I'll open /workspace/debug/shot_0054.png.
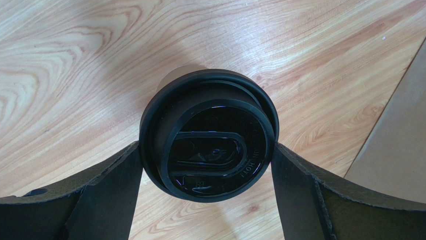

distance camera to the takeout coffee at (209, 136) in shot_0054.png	128 mm
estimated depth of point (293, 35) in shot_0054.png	230 mm
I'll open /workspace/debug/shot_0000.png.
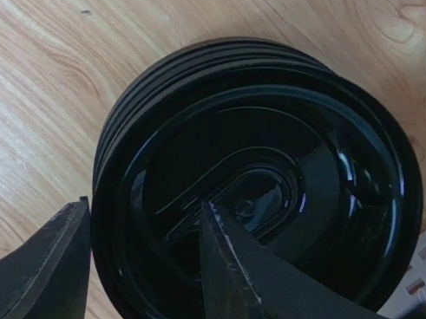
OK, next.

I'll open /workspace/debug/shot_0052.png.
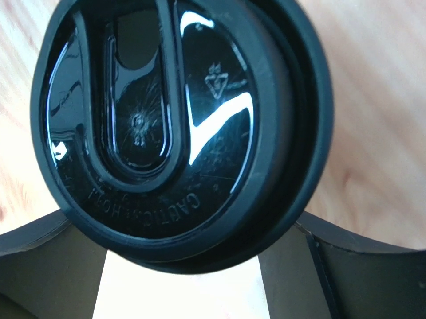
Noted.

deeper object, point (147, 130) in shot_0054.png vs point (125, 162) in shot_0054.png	Point (147, 130) in shot_0054.png
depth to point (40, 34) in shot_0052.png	206 mm
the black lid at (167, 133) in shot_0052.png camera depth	72 mm
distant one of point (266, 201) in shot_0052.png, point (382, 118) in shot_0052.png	Point (382, 118) in shot_0052.png
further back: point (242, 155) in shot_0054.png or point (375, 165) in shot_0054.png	Point (375, 165) in shot_0054.png
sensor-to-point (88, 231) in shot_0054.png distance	79 mm
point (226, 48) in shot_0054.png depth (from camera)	219 mm
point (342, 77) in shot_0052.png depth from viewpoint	147 mm
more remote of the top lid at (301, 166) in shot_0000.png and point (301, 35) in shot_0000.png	Point (301, 35) in shot_0000.png
